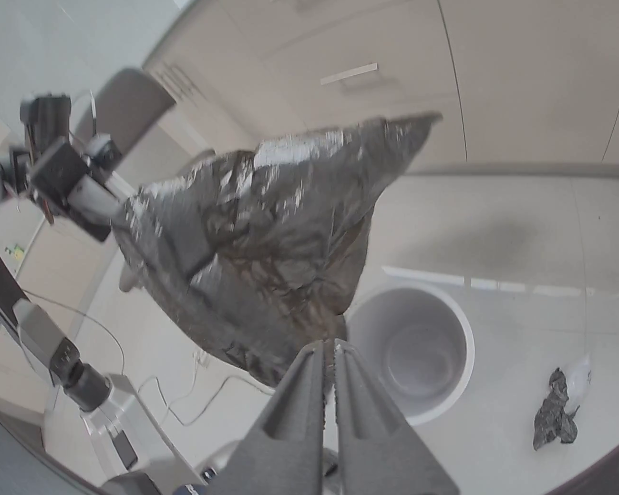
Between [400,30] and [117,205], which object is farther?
[400,30]

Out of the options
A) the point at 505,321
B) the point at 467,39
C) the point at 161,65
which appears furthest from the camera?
the point at 161,65

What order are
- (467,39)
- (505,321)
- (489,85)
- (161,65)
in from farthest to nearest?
(161,65)
(505,321)
(489,85)
(467,39)

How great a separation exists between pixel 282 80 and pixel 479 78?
485 mm

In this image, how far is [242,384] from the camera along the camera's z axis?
0.76 meters

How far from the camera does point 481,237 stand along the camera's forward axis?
57.8 centimetres

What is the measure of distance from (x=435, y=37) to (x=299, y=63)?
0.32 m

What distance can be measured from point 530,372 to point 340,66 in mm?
812

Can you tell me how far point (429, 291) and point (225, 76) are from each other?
77.0 centimetres

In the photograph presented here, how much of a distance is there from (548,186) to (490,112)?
1.084 feet

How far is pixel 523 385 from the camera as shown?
0.38 meters

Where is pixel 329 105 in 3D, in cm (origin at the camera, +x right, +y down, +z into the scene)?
(5.1, -38.1, 59.4)

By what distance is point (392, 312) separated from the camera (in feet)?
1.64

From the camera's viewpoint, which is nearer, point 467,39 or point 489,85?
point 467,39

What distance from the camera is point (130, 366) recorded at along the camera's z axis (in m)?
1.16

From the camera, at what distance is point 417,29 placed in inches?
12.84

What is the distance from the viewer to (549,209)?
490 mm

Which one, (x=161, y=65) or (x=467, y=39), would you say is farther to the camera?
(x=161, y=65)

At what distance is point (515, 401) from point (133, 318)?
5.883ft

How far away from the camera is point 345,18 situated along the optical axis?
0.36 m

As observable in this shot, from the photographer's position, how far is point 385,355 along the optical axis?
58.2 cm

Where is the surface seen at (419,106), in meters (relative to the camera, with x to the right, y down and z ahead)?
(0.261, -0.331, 0.489)

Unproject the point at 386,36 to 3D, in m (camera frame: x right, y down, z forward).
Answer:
(0.150, -0.412, 0.363)
